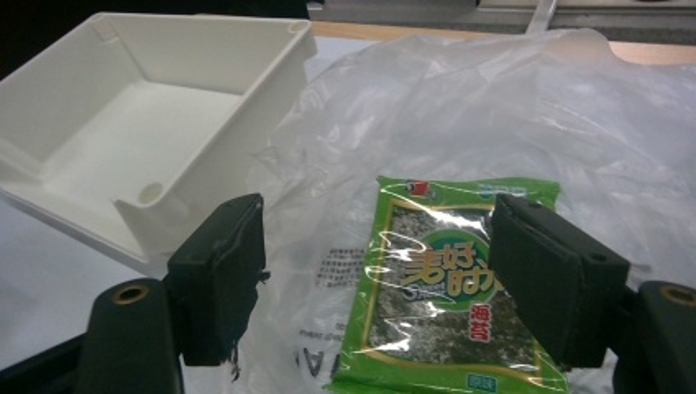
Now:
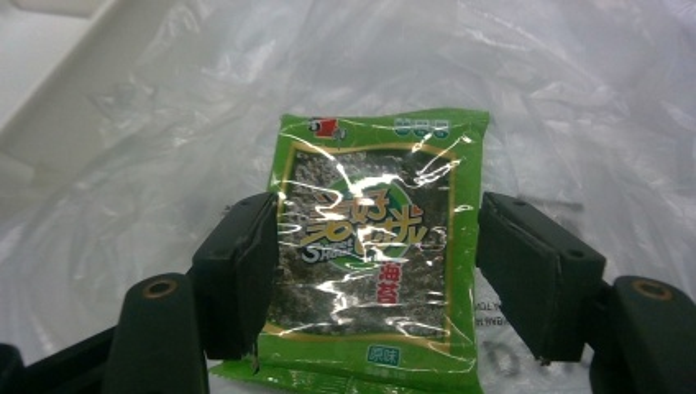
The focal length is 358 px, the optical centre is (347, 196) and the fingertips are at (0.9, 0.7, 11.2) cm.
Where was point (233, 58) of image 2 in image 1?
[342, 129]
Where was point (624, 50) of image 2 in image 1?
[679, 139]
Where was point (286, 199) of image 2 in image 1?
[388, 246]
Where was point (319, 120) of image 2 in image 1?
[413, 182]
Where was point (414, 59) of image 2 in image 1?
[492, 137]
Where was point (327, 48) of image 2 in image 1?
[424, 126]
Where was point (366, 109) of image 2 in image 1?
[447, 174]
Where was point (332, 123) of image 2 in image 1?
[424, 185]
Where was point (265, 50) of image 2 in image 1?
[366, 123]
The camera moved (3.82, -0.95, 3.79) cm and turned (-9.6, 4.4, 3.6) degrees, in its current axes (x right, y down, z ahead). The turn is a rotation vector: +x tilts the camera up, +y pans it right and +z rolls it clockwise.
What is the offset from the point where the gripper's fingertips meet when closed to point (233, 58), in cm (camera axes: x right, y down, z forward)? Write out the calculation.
Same point in image 1: (342, 129)
Lens distortion: small
With the camera's turn undone = (342, 129) rotated by (9.6, -4.4, -3.6) degrees = (307, 65)
Disparity in x = 307 − 233 = 74 px
Pixels from centre = 307 − 347 = -40 px
Depth = (focal length × move right − pixels from centre × move ahead) ÷ disparity = (358 × 3.82 − (-40) × 3.79) ÷ 74 = (1367.56 − (-151.6)) ÷ 74 = 1519.16 ÷ 74 = 20.5 cm
Right of the camera = (x − centre x) × depth ÷ focal length = (233 − 347) × 20.5 ÷ 358 = -6.5 cm
Down from the camera = (y − centre y) × depth ÷ focal length = (58 − 196) × 20.5 ÷ 358 = -7.9 cm
From the fingertips = (right, down, depth) − fingertips = (-6.5, -7.9, 20.5) − (0.9, 0.7, 11.2) = (-7.4, -8.6, 9.3) cm
Between the fingers? no
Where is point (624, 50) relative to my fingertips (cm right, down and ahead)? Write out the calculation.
Same point in image 1: (679, 139)
Lens distortion: small
With the camera's turn undone = (679, 139) rotated by (9.6, -4.4, -3.6) degrees = (639, 61)
Disparity in x = 639 − 624 = 15 px
Pixels from centre = 639 − 347 = 292 px
Depth = (focal length × move right − pixels from centre × move ahead) ÷ disparity = (358 × 3.82 − 292 × 3.79) ÷ 15 = (1367.56 − 1106.68) ÷ 15 = 260.88 ÷ 15 = 17.4 cm
Right of the camera ≈ 13.6 cm
Down from the camera ≈ -7.2 cm
From the fingertips = (right, down, depth) − fingertips = (13.6, -7.2, 17.4) − (0.9, 0.7, 11.2) = (12.7, -7.9, 6.2) cm
Between the fingers? no
